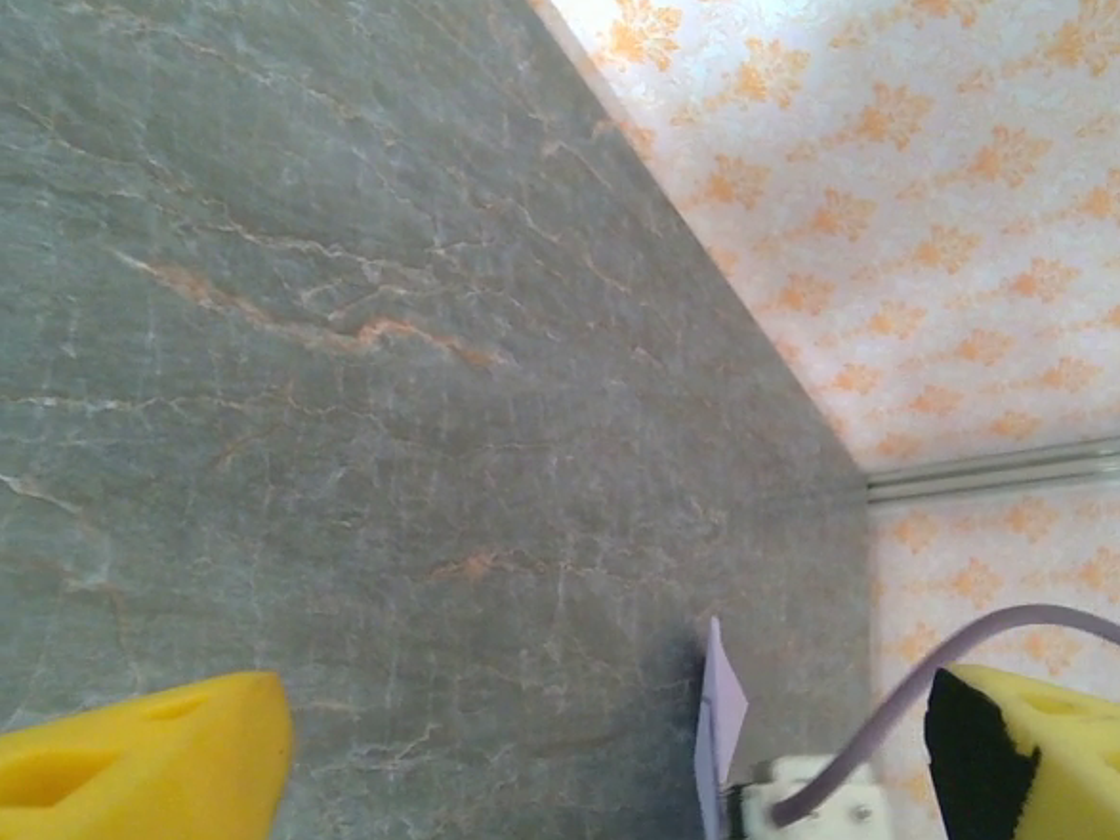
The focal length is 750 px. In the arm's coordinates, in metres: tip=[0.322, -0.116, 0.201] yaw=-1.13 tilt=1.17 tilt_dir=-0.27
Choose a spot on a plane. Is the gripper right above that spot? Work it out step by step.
Plane: pixel (720, 724)
Going straight down, the gripper lands at: (4, 698)
Error right in the image ≈ 0.360 m
Error up in the image ≈ -0.023 m
Image right, in the arm's axes = (cos(yaw), sin(yaw)) = (cos(-1.13), sin(-1.13)) = (0.427, -0.904)
Image up, in the arm's axes = (-sin(yaw), cos(yaw)) = (0.904, 0.427)
Move = error right * image right + error up * image up = 0.360 * (0.427, -0.904) + (-0.023) * (0.904, 0.427) = (0.133, -0.335) m
Goal = tip + move = (0.322, -0.116) + (0.133, -0.335) = (0.455, -0.451) m
Length of the move = sqrt(0.133^2 + (-0.335)^2) = 0.360 m
Lined up (within 0.02 m)? 0.360 >= 0.02, so no
